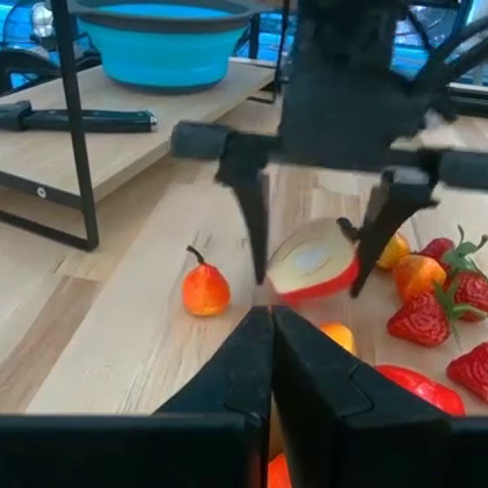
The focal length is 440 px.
Identify whether the halved apple is left or right of the gripper in the image.
right

Identify whether the small orange fruit at 418,271 is left or right of the gripper in the image.
right

if the hand moves 9.4 inches straight ahead, does it still fall short of the small orange fruit at 418,271
(yes/no)
no

